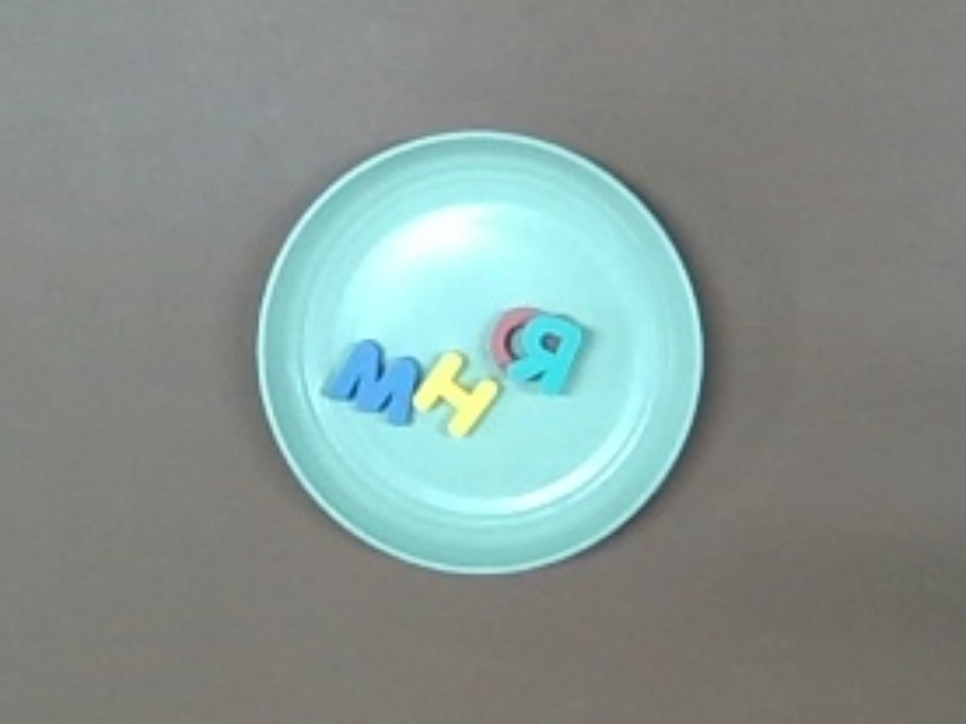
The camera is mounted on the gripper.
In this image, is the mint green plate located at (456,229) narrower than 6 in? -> No.
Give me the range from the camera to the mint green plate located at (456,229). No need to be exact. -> 24 in.
